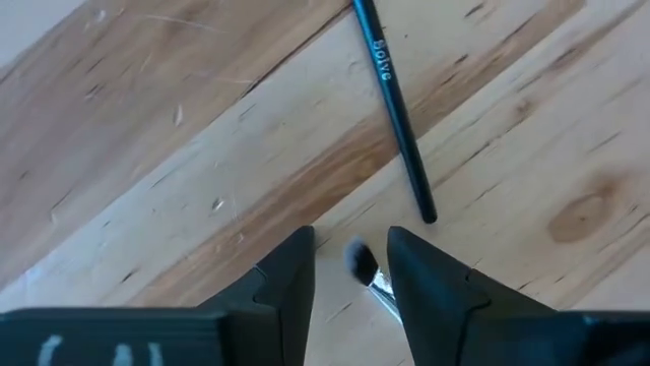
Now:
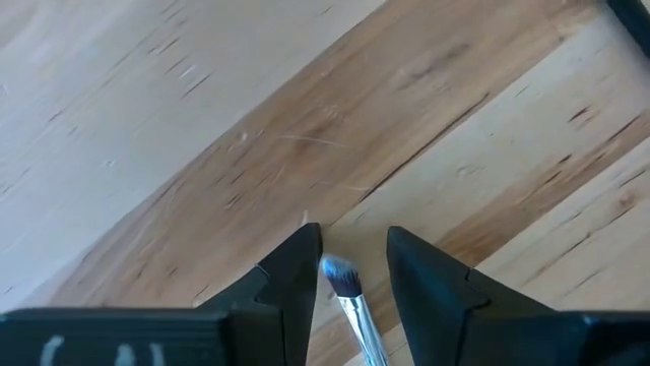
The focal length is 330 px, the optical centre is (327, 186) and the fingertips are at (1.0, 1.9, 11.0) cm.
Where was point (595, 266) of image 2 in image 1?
[493, 179]
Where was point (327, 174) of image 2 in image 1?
[203, 64]
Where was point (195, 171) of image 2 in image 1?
[44, 52]
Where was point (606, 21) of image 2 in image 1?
out of view
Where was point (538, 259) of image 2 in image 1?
[438, 170]
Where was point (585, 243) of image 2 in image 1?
[485, 152]
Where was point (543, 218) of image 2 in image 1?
[442, 122]
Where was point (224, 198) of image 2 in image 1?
[83, 87]
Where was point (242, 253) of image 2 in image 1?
[111, 151]
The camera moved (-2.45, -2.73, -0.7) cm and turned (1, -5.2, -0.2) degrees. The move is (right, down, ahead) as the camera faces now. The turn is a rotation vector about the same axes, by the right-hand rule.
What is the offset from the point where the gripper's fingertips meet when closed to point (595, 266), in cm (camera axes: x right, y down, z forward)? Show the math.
In image 1: (493, 179)
Lens distortion: small
With the camera's turn undone = (493, 179) rotated by (-1, 5.2, 0.2) degrees = (532, 185)
Shift in y = 185 - 266 = -81 px
Pixels from centre = 185 - 186 = -1 px
Depth = (focal length * move down - pixels from centre * move ahead) / shift = (330 * (-2.73) - (-1) * (-0.7)) / (-81) = (-900.9 - 0.7) / (-81) = -901.6 / (-81) = 11.1 cm
Right of the camera = (x - centre x) * depth / focal length = (595 - 327) * 11.1 / 330 = 9.0 cm
Down from the camera = (y - centre y) * depth / focal length = (266 - 186) * 11.1 / 330 = 2.7 cm
From the fingertips = (right, down, depth) - fingertips = (9.0, 2.7, 11.1) - (1.0, 1.9, 11.0) = (8.0, 0.8, 0.1) cm
Would the fingertips close on that exact spot? no
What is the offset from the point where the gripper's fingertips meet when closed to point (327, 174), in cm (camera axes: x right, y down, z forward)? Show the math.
In image 1: (203, 64)
Lens distortion: small
With the camera's turn undone = (203, 64) rotated by (-1, 5.2, 0.2) degrees = (237, 74)
Shift in y = 74 - 174 = -100 px
Pixels from centre = 74 - 186 = -112 px
Depth = (focal length * move down - pixels from centre * move ahead) / shift = (330 * (-2.73) - (-112) * (-0.7)) / (-100) = (-900.9 - 78.4) / (-100) = -979.3 / (-100) = 9.8 cm
Right of the camera = (x - centre x) * depth / focal length = (327 - 327) * 9.8 / 330 = 0.0 cm
Down from the camera = (y - centre y) * depth / focal length = (174 - 186) * 9.8 / 330 = -0.4 cm
From the fingertips = (right, down, depth) - fingertips = (0.0, -0.4, 9.8) - (1.0, 1.9, 11.0) = (-1.0, -2.3, -1.2) cm
Would the fingertips close on that exact spot? no
